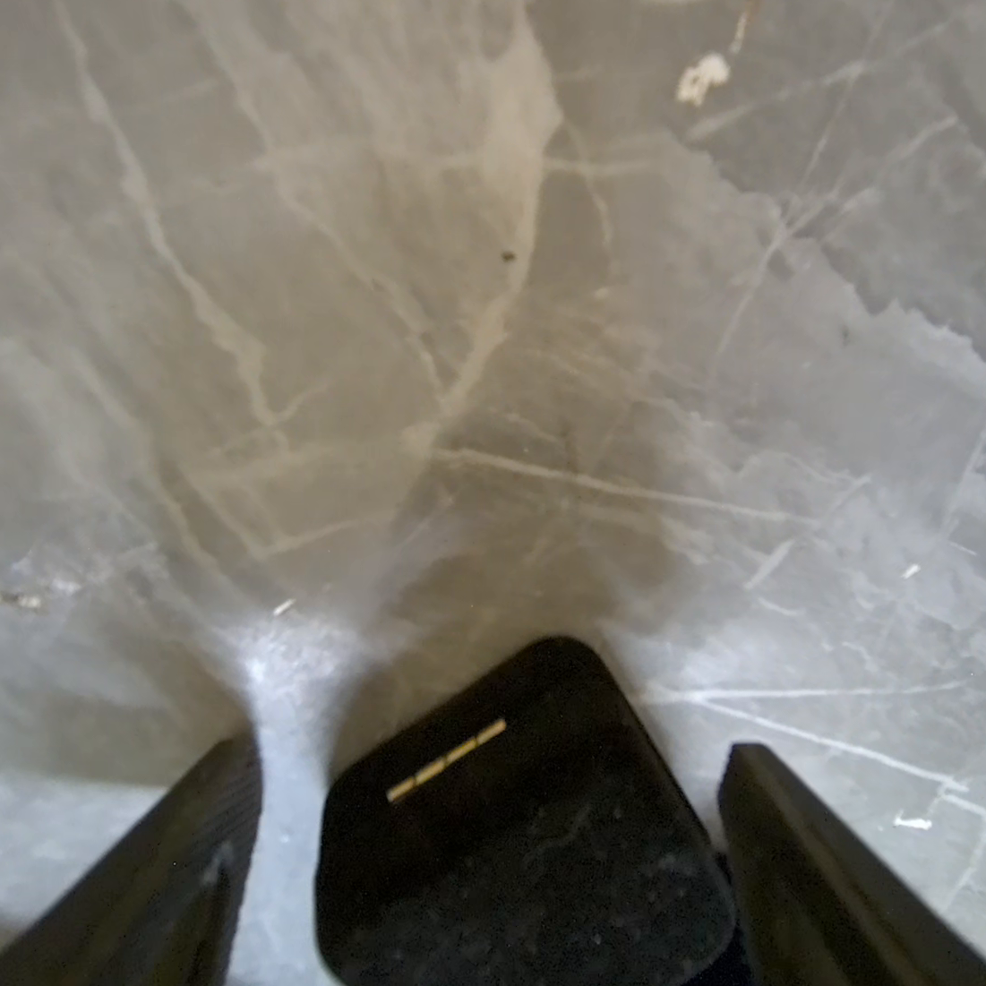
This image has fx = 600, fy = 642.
Query: Give the horizontal offset in the image from the fingertips to the black brooch box near (509, 827). [millimetres] Count right as positive.
Result: 4
